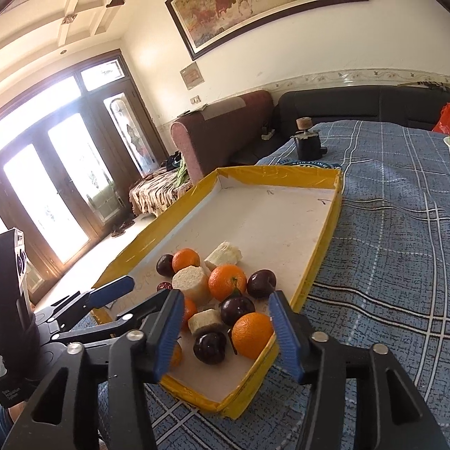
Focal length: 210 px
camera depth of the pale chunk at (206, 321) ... 17 cm
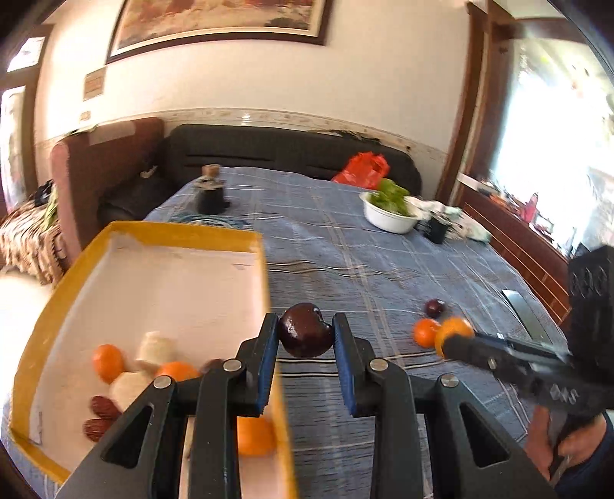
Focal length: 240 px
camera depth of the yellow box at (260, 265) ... 27 cm
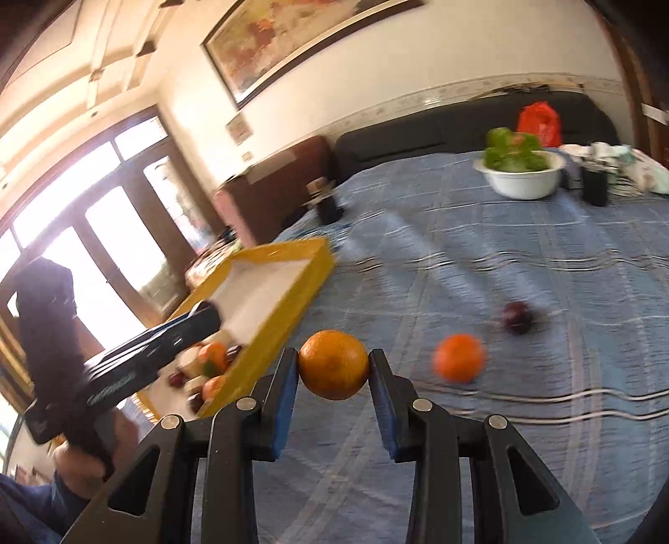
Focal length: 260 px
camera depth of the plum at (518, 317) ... 16 cm
